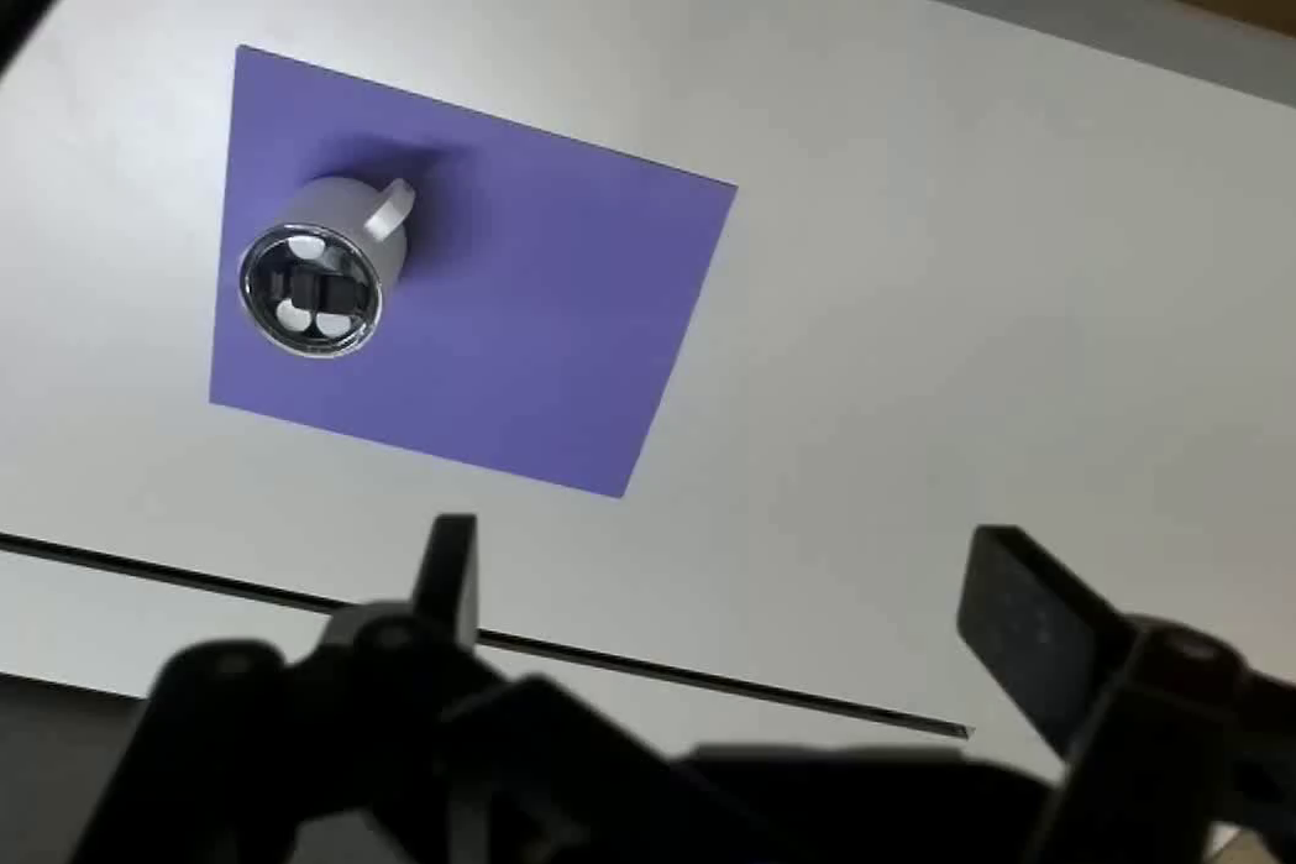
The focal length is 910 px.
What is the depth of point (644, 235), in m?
0.618
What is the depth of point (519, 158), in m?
0.590
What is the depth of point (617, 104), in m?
0.571
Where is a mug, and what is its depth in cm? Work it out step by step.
Pixel: (323, 261)
Endpoints: (285, 348), (358, 180)
Size in pixels = sqrt((358 - 285)**2 + (348 - 180)**2) = 183 px
Real size ~ 11.8 cm
Depth = focal length * real size / size in pixels = 910 * 11.8 / 183 = 58.7 cm
